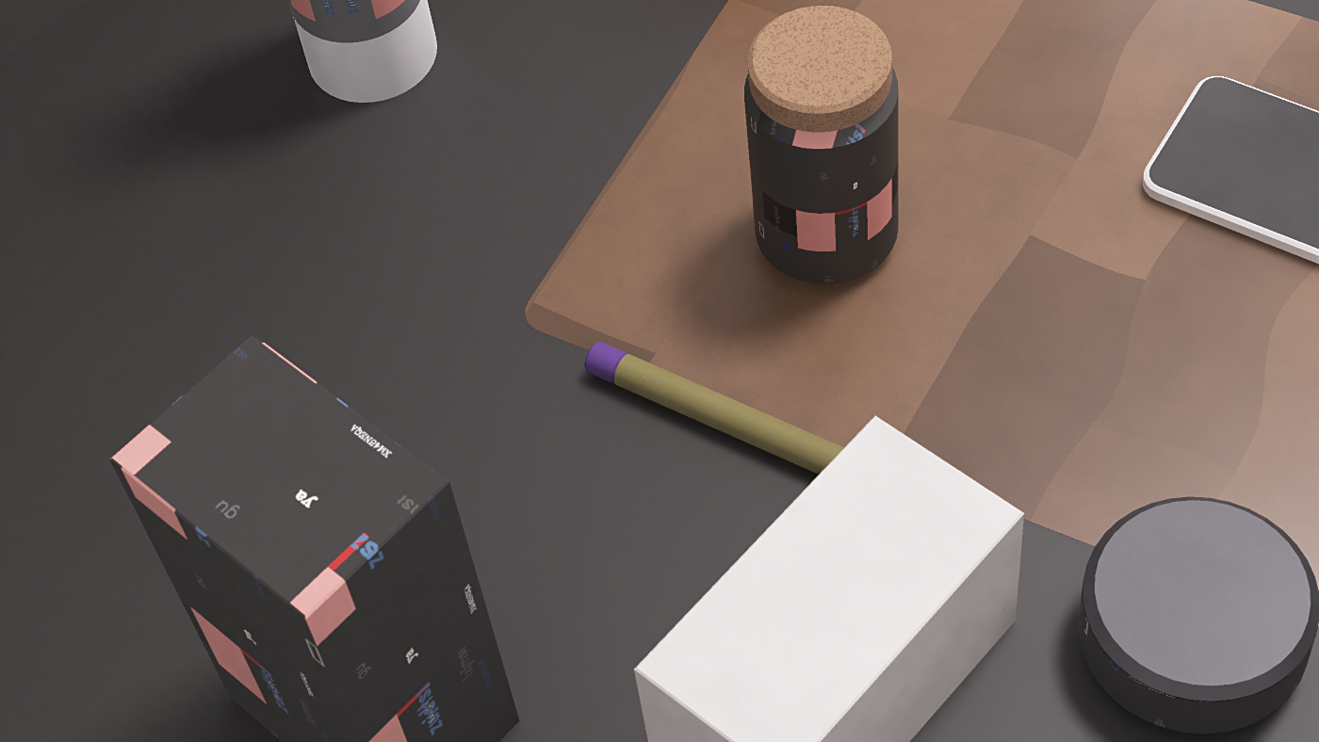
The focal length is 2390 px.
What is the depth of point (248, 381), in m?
0.79
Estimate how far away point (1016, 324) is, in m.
0.98
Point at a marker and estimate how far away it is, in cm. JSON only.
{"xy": [711, 408], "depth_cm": 95.8}
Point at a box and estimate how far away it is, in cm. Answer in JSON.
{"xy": [317, 561], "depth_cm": 74.6}
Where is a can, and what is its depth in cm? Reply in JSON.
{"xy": [1197, 615], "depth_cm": 86.3}
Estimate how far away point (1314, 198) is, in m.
1.00
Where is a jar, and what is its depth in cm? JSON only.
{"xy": [823, 143], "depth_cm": 92.4}
